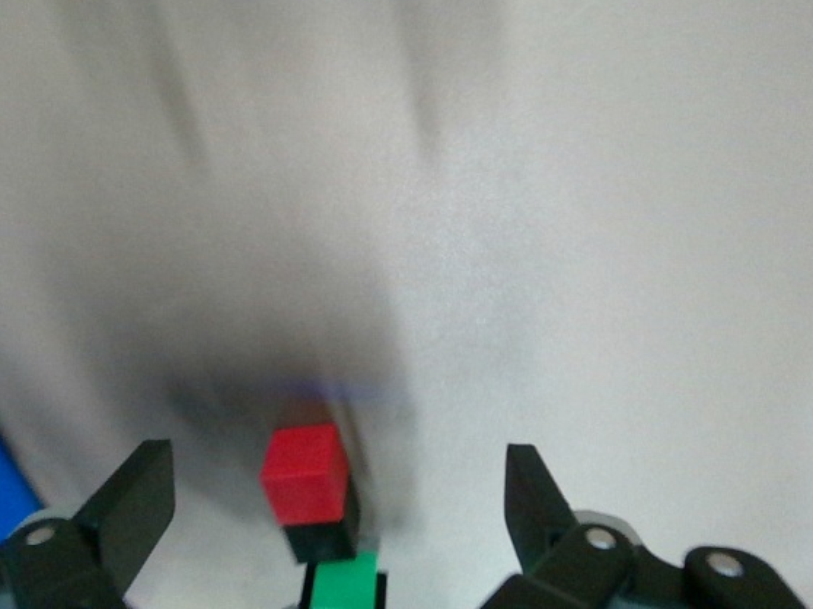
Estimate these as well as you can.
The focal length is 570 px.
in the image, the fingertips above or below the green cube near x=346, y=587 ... above
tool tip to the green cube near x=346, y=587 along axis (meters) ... 0.088
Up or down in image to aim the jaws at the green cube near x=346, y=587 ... down
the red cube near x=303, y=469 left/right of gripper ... left
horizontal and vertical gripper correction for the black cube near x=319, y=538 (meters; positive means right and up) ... -0.016, -0.072
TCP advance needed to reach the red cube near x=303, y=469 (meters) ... 0.077
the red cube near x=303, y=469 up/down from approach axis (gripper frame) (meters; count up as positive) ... -0.033
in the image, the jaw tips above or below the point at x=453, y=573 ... above
